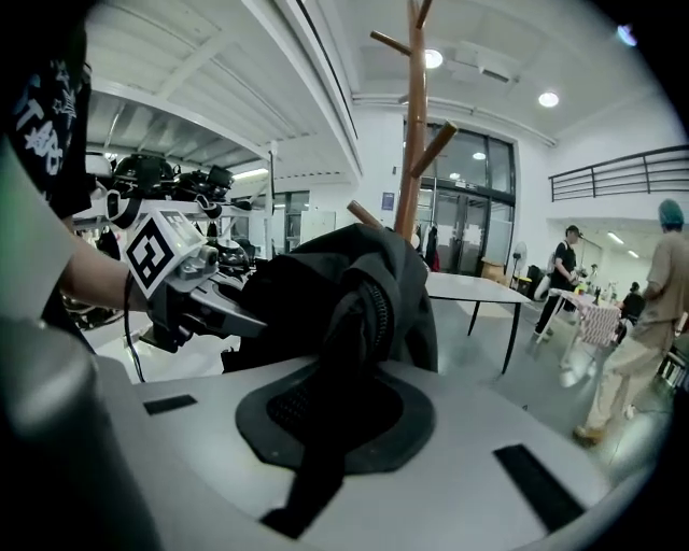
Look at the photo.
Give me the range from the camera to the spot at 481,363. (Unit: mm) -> approx. 1203 millimeters
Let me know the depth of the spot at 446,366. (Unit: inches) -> approx. 48.6 inches
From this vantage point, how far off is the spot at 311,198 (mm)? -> approx. 4402 millimeters
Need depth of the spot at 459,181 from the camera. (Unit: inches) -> approx. 140.5 inches
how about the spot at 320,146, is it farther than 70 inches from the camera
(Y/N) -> Y
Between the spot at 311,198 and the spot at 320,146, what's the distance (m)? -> approx. 2.018 meters
